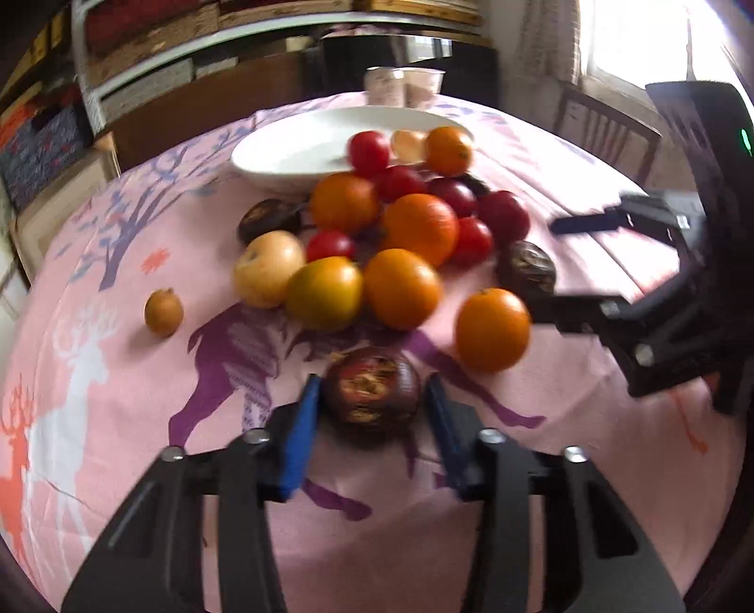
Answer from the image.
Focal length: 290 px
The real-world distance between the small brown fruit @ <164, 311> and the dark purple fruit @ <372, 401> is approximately 13 cm.
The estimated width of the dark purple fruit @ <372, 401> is 4 cm.
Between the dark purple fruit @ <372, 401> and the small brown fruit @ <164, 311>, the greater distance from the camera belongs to the small brown fruit.
